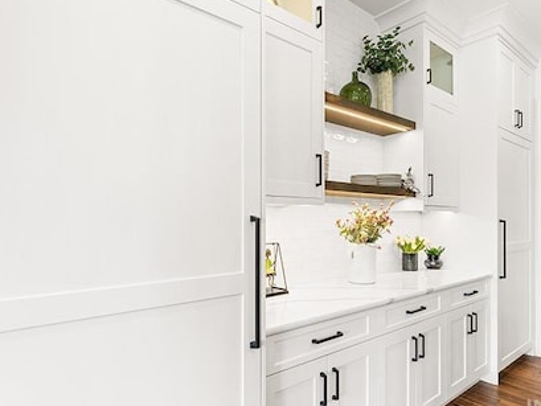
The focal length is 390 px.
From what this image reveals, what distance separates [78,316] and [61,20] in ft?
2.38

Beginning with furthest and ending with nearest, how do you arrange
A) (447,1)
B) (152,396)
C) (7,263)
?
1. (447,1)
2. (152,396)
3. (7,263)

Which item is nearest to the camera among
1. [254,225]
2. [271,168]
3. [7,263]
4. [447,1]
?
[7,263]

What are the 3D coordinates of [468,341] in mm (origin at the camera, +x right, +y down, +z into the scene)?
(1404, 980, 2641)

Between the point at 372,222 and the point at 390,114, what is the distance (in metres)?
0.75

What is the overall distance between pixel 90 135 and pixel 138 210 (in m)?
0.23

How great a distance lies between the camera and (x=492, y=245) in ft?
9.40

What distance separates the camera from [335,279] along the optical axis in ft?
8.45

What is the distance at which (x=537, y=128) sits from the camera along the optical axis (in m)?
3.44

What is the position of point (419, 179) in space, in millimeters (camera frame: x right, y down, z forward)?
(1069, -168, 2720)

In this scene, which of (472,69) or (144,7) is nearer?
(144,7)

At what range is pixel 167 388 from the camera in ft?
3.73

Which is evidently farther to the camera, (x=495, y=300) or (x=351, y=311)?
(x=495, y=300)

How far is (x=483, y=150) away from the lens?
116 inches

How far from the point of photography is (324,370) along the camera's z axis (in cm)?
168

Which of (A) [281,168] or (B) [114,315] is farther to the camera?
(A) [281,168]

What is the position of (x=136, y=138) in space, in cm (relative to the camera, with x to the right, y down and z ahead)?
(-36, -18, 111)

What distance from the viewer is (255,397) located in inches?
52.3

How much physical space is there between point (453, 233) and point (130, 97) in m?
2.82

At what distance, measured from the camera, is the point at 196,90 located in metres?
1.23

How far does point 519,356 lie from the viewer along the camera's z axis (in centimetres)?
321

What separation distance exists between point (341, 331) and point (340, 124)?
1438 millimetres

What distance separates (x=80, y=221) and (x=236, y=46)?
2.39ft
